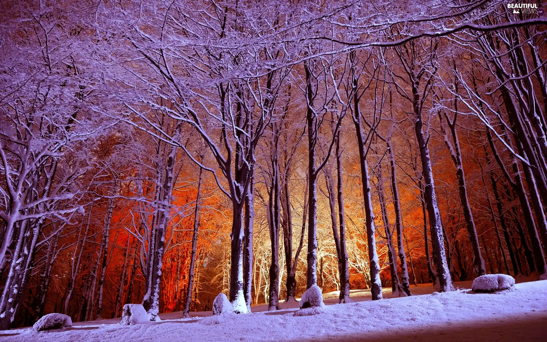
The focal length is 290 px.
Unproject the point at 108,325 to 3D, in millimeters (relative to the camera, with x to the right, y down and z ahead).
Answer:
(-4162, 3910, 7250)

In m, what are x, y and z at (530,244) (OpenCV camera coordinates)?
(16.72, 4.79, 18.67)

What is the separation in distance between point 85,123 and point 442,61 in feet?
42.5

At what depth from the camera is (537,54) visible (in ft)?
27.6

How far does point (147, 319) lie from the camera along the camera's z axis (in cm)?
720

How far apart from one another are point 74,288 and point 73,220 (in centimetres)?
691

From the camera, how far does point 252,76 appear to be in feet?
17.9

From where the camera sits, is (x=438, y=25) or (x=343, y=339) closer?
(x=343, y=339)

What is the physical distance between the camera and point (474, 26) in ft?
12.5

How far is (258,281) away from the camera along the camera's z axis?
26.2 meters

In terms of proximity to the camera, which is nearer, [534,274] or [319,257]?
[534,274]

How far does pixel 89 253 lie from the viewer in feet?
69.4

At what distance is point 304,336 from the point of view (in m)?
4.71

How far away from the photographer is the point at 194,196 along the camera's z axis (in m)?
20.6

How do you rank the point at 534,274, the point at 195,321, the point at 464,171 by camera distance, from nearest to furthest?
the point at 195,321, the point at 534,274, the point at 464,171

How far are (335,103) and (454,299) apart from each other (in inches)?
392

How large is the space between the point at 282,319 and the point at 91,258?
18.6 meters

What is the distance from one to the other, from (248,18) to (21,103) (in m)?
7.40

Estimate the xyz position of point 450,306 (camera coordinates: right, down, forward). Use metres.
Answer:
(3.34, 2.55, 5.41)

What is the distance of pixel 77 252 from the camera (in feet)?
68.9

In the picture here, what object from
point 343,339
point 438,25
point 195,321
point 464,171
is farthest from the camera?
point 464,171

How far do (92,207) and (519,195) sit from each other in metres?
22.4
